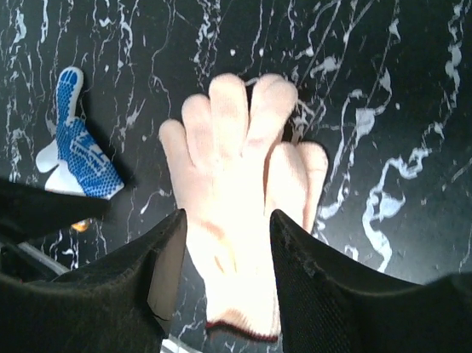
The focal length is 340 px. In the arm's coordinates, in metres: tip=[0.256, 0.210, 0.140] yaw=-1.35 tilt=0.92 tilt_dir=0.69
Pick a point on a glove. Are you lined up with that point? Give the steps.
Glove: at (234, 173)
Where the gripper would land if it went straight down: (308, 190)
Gap right in the image ≈ -0.057 m
Gap up in the image ≈ 0.011 m
Image right, in the arm's axes = (cos(yaw), sin(yaw)) = (cos(-1.35), sin(-1.35)) = (0.219, -0.976)
Image up, in the arm's axes = (-sin(yaw), cos(yaw)) = (0.976, 0.219)
Move = gap right × image right + gap up × image up = -0.057 × (0.219, -0.976) + 0.011 × (0.976, 0.219) = (-0.002, 0.058) m
Goal = tip + move = (0.256, 0.210) + (-0.002, 0.058) = (0.254, 0.268) m
Distance to move = √((-0.002)² + 0.058²) = 0.058 m
Lined up (within 0.02 m)? 0.058 ≥ 0.02, so no
